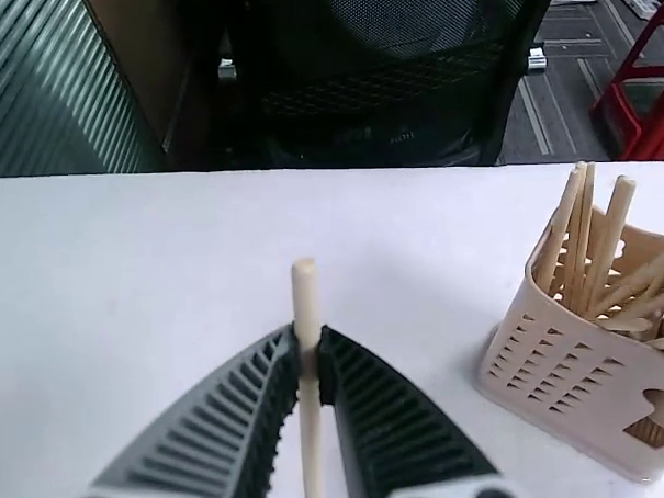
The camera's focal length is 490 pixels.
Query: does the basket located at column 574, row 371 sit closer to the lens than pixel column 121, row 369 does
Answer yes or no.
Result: yes
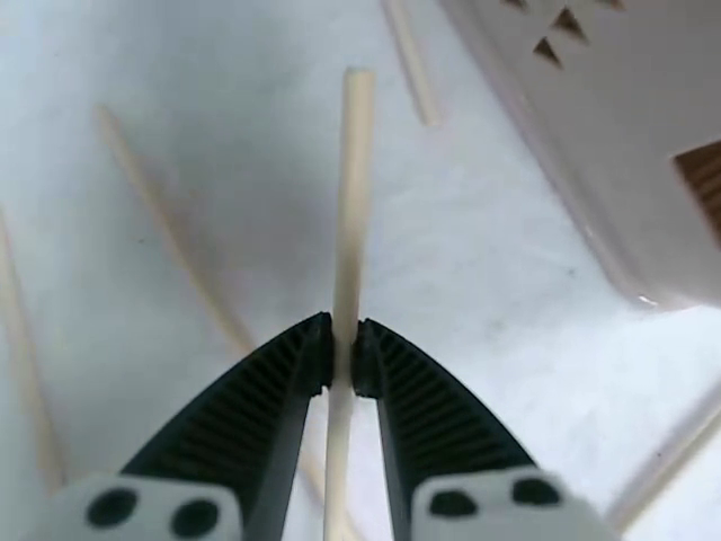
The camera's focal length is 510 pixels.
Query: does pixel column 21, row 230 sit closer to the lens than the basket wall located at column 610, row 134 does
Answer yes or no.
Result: no
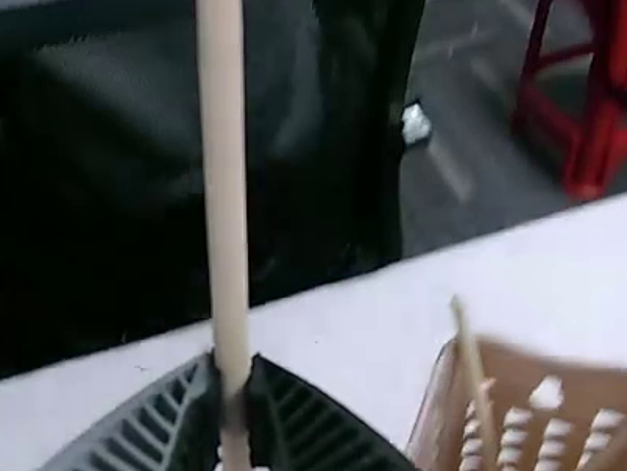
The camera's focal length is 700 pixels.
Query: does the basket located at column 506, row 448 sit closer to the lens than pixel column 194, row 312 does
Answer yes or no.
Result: yes
